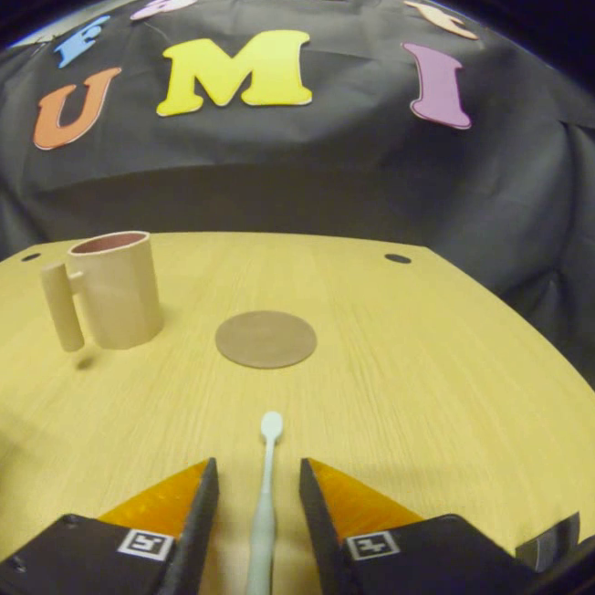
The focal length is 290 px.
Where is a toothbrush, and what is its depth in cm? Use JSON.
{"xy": [261, 535], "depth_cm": 10.4}
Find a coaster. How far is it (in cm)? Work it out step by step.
Pixel: (266, 339)
Endpoints: (214, 339), (317, 339)
Apparent span = 317 - 214 = 103 px
True span ~ 8.8 cm
Depth = focal length * true span / apparent span = 290 * 8.8 / 103 = 24.8 cm
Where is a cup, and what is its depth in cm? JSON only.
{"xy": [116, 288], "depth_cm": 19.9}
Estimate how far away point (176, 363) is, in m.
0.22
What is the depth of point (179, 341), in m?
0.25
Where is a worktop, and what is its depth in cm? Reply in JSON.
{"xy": [425, 381], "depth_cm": 20.3}
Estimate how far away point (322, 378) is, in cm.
20.9
